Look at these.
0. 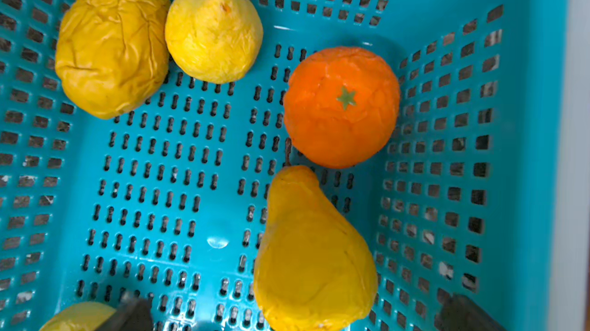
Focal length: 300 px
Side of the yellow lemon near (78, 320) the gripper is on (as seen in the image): right
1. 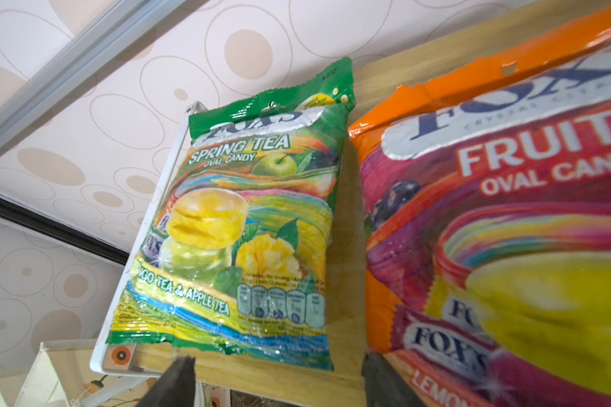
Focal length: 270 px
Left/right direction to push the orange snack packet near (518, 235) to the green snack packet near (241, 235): left.
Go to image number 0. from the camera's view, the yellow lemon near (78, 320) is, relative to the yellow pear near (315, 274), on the left.
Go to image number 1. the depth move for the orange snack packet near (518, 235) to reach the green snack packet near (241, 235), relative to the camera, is farther
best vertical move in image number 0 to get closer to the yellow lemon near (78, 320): down
